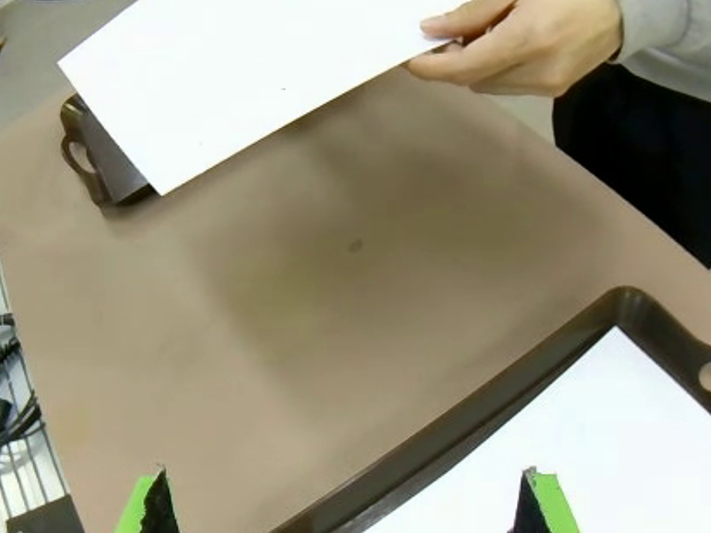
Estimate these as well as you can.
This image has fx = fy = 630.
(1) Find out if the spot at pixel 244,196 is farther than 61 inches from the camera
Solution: No.
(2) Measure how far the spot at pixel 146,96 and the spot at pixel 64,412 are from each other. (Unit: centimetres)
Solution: Roughly 34.2 centimetres.
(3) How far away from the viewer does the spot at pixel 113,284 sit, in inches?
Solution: Estimated at 25.3 inches.
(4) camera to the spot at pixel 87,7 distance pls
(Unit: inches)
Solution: Approximately 119.3 inches.
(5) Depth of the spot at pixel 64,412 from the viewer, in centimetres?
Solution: Estimated at 55.8 centimetres.
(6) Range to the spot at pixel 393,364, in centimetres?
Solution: It's roughly 52.7 centimetres from the lens.
